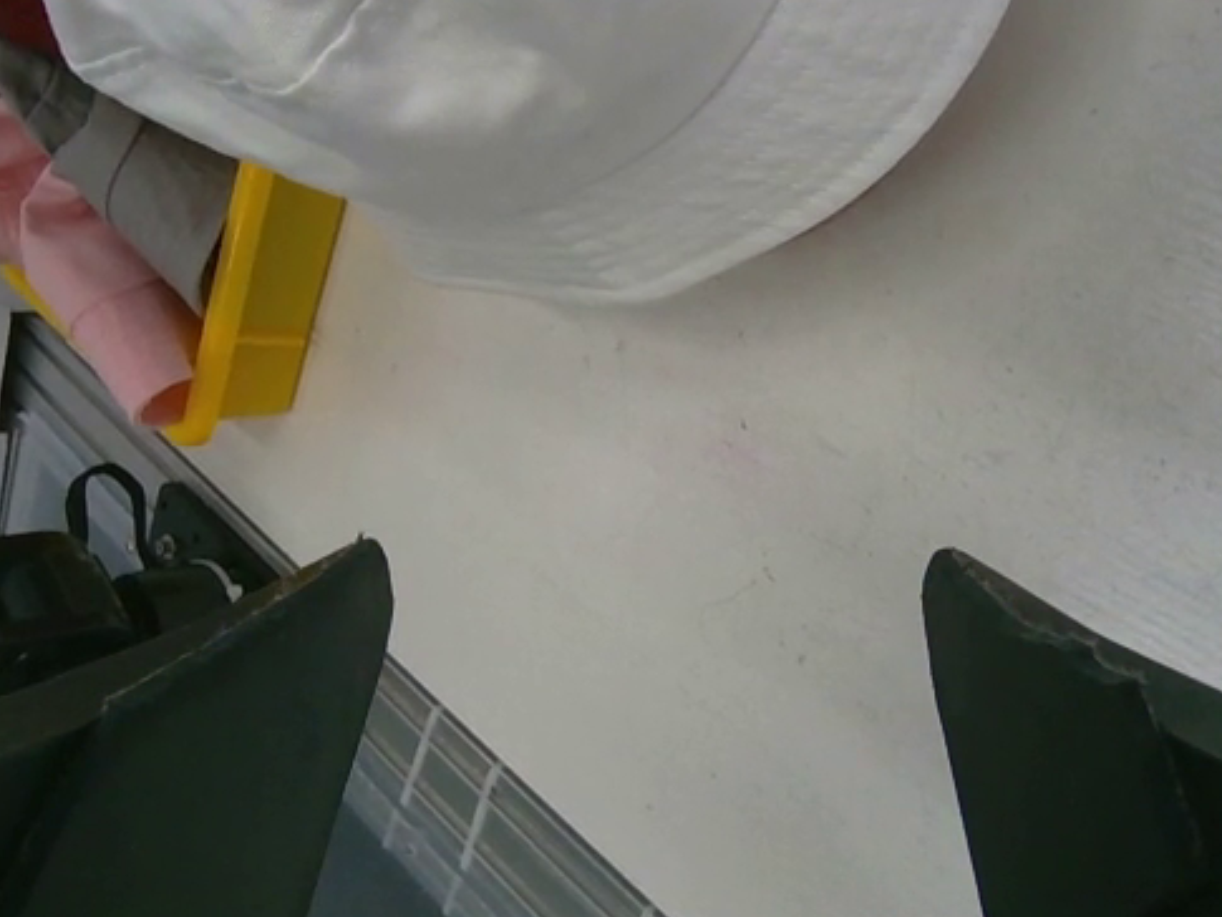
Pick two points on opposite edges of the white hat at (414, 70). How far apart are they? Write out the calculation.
Actual size ≈ 20.1 cm
Edges: (76, 70), (968, 70)
Size in the image = 968 − 76 = 892 px
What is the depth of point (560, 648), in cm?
43.6
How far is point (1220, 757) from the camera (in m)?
0.072
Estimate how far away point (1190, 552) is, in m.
0.290
